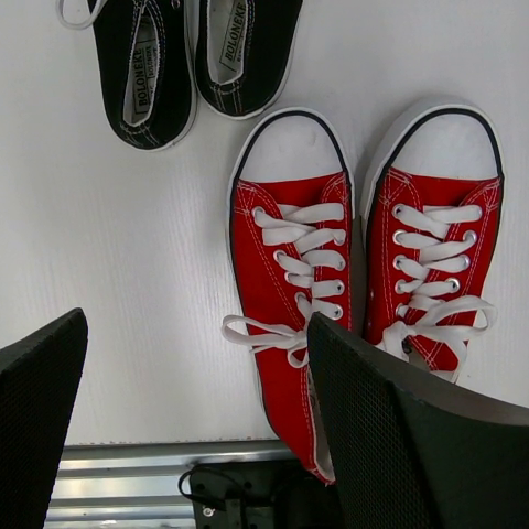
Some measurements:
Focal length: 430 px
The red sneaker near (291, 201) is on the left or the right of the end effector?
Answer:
Right.
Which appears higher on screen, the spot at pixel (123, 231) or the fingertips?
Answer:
The spot at pixel (123, 231).
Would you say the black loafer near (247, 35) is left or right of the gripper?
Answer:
Right.
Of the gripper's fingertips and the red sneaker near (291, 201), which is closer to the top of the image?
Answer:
The red sneaker near (291, 201).
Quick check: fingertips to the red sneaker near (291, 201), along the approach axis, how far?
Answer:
13.0cm.
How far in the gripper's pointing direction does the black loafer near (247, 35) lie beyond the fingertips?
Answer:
18.2cm.
